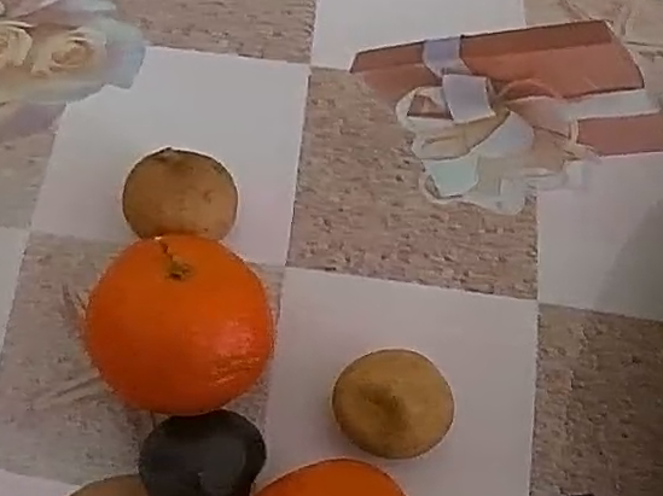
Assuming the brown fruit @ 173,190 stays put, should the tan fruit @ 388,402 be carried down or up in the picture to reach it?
up
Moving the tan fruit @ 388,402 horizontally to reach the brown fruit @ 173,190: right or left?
left
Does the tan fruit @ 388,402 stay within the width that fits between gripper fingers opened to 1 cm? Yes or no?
no
